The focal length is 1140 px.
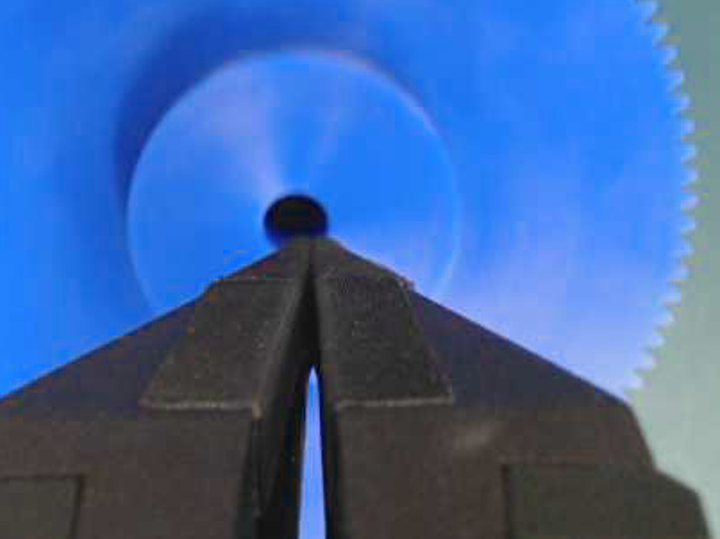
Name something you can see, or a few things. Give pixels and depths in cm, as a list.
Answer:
- large blue gear [508,132]: 21.9 cm

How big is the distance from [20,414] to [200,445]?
1.6 cm

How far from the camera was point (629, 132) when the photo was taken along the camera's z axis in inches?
8.70

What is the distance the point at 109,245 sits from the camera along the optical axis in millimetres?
220

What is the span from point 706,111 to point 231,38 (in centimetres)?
9.8

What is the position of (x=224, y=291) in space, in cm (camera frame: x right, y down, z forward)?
(-1.6, 0.3, 13.5)

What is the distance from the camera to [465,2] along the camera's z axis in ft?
0.698

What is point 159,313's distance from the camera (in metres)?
0.215

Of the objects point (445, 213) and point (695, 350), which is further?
point (695, 350)

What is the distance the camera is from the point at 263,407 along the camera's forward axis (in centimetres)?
10.5

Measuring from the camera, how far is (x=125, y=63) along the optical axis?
212 millimetres

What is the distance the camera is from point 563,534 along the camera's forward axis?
7.8cm

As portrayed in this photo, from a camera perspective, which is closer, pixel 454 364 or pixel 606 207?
pixel 454 364

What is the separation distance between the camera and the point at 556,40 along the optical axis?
0.215m

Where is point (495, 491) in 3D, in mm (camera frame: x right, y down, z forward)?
(11, 17, 89)

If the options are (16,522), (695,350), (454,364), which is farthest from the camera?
(695,350)

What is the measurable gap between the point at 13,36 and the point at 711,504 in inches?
7.02
